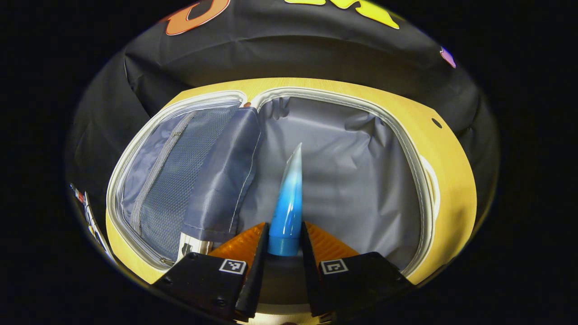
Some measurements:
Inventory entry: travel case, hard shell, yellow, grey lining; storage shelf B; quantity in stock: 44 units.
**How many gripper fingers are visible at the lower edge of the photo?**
Two gripper fingers.

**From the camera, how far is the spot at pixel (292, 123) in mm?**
~220 millimeters

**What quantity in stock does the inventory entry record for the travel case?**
The inventory entry records a quantity of 44 units in stock.

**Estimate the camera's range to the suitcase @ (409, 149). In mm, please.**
~125 millimeters

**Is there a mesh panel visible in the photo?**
Yes, a mesh panel is visible in the photo.

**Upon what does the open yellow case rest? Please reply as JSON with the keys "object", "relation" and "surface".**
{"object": "open yellow case", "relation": "on", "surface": "black fabric"}

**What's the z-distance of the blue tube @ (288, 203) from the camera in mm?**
~128 millimeters

